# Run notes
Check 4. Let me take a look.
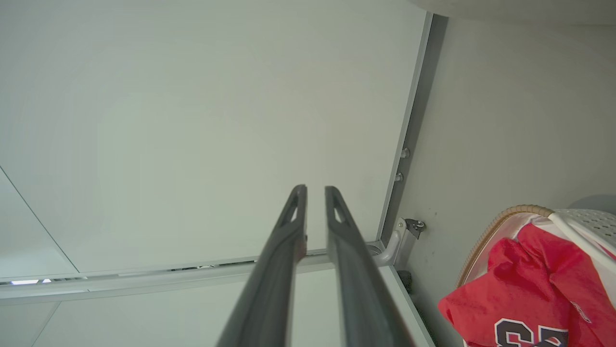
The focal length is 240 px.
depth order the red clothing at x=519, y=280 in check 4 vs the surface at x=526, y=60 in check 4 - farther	surface at x=526, y=60 in check 4
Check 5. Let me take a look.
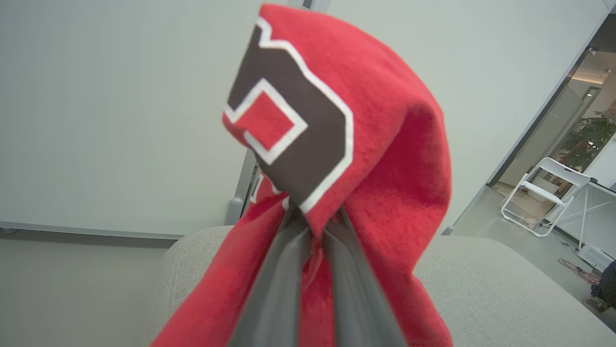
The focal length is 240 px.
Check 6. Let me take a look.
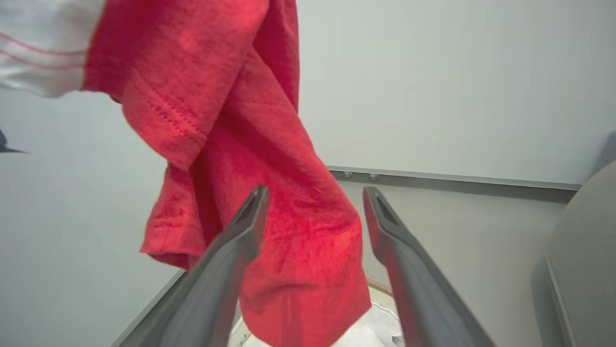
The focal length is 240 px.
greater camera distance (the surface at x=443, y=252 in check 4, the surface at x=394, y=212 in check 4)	surface at x=394, y=212 in check 4
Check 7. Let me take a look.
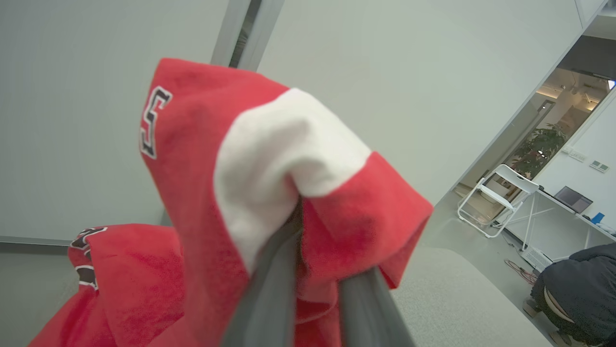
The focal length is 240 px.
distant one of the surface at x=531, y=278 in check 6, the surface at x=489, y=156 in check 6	surface at x=489, y=156 in check 6
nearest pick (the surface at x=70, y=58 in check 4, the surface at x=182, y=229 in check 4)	surface at x=70, y=58 in check 4
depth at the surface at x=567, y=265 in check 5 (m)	2.305
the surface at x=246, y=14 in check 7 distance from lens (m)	0.446
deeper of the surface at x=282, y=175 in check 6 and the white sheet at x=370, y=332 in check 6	white sheet at x=370, y=332 in check 6
